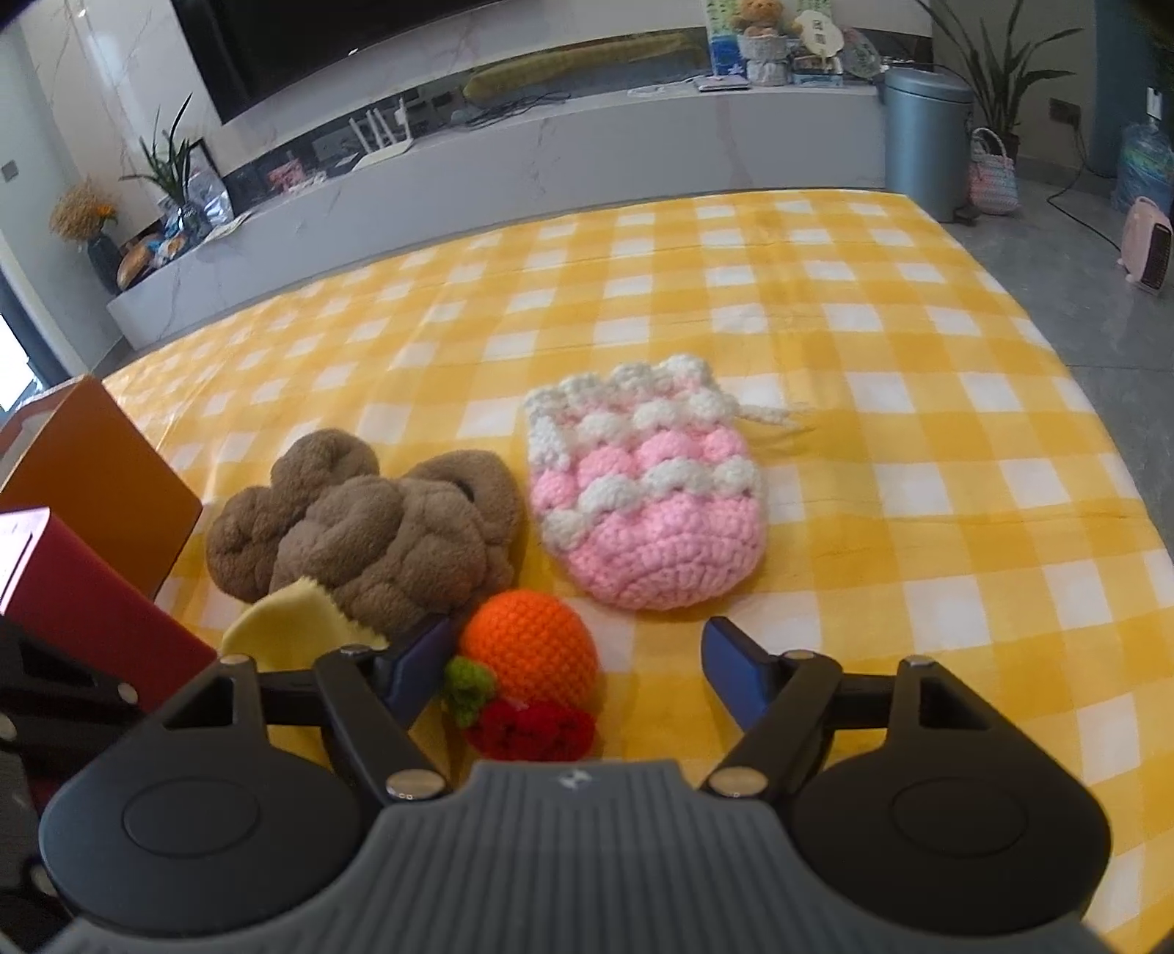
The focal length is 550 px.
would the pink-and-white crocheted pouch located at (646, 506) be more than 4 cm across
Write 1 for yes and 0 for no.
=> 1
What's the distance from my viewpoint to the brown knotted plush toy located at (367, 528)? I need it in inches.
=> ~5.9 in
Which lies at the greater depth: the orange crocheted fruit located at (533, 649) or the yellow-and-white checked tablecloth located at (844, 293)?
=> the yellow-and-white checked tablecloth
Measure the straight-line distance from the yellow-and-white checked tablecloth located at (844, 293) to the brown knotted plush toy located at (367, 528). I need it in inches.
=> ~10.2 in
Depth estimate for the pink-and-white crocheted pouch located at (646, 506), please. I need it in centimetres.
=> ~16.7 cm
